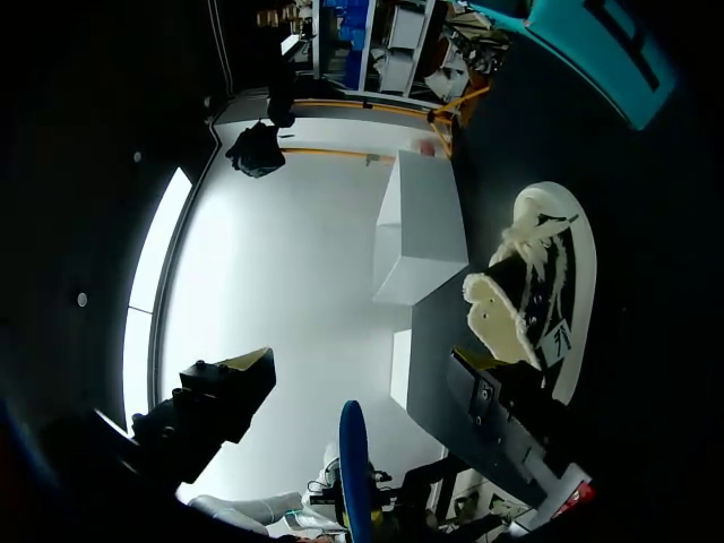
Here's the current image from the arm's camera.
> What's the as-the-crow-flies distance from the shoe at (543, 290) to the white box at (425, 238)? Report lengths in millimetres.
Around 298 mm, point to point.
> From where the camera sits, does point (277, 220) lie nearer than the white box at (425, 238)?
No.
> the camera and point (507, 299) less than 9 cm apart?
No.
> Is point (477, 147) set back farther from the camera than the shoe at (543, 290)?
Yes.
